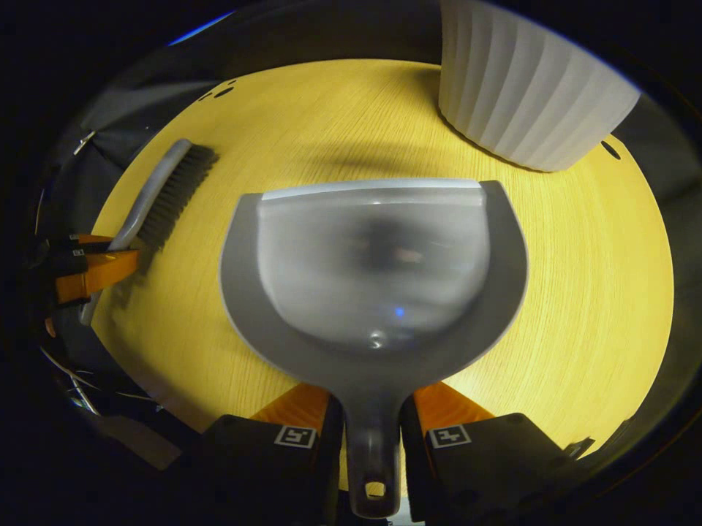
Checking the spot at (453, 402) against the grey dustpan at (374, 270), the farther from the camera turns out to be the grey dustpan at (374, 270).
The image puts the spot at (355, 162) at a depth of 8.1 in.
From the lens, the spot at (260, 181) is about 8.5 in away.
